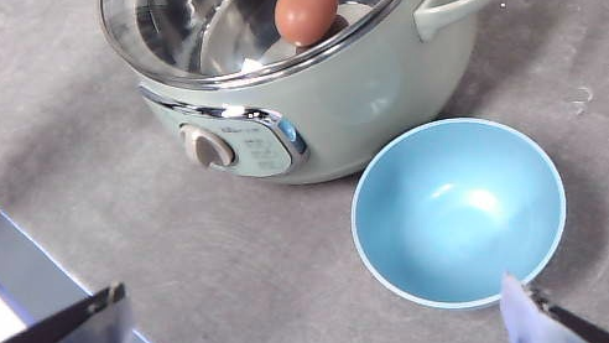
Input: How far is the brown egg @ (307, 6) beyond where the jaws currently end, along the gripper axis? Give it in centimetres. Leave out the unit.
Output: 29.8
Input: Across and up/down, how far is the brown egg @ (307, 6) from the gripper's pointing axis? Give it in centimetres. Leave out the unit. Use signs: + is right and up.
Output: [-0.8, 5.1]
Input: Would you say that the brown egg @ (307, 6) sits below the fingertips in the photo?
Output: no
